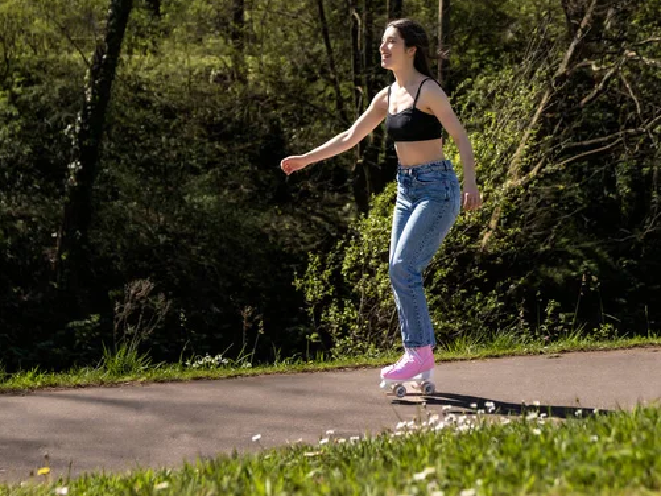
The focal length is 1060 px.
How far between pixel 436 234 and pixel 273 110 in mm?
12634

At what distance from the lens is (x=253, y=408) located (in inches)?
236

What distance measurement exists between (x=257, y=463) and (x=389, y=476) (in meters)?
0.76

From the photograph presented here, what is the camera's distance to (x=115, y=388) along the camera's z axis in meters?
6.65

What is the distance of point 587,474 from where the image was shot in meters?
3.57

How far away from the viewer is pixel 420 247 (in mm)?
6024

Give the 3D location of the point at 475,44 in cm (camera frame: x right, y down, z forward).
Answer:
(243, -342, 1786)

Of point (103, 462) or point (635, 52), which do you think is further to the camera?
point (635, 52)

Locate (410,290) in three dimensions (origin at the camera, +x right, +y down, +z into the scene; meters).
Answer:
(0.46, 0.24, 6.07)

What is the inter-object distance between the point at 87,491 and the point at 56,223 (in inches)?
497

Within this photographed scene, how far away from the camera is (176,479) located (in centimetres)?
424

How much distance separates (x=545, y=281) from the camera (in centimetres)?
1468

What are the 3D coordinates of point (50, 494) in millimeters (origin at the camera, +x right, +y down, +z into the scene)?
(-1133, 997, 4272)

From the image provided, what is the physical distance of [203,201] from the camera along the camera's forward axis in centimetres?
1715

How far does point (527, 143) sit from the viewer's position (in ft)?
40.7

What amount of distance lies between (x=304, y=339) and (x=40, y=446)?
10.6 meters

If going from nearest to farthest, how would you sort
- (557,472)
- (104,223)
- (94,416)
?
(557,472) → (94,416) → (104,223)

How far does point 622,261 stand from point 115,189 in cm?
807

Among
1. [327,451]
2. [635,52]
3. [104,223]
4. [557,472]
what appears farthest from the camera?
[104,223]

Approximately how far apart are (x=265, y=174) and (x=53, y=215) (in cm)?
385

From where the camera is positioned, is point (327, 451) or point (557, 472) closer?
point (557, 472)

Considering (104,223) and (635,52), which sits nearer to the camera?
(635,52)

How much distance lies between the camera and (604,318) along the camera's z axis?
16.0 metres
